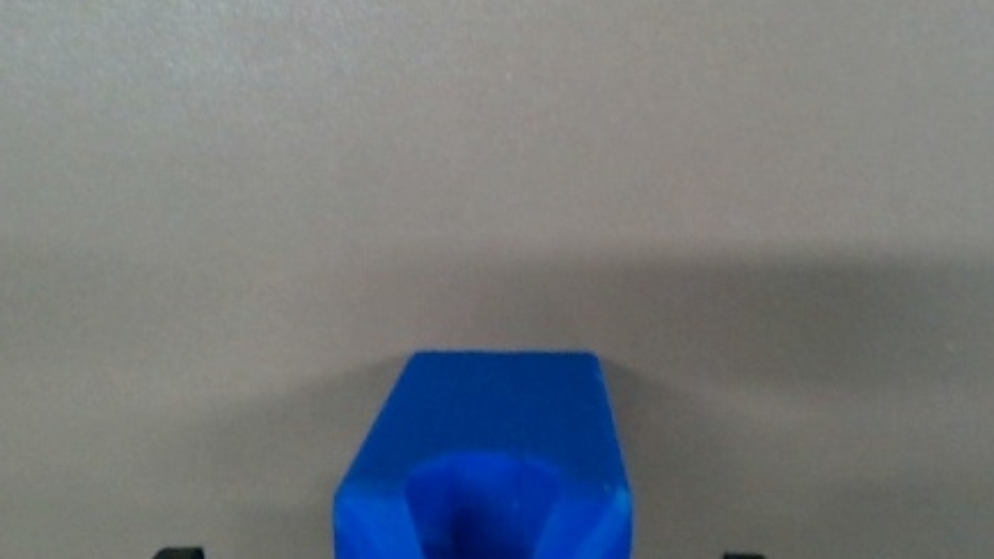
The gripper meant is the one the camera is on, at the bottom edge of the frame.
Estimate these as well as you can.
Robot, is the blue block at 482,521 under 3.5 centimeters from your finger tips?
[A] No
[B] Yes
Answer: [B]
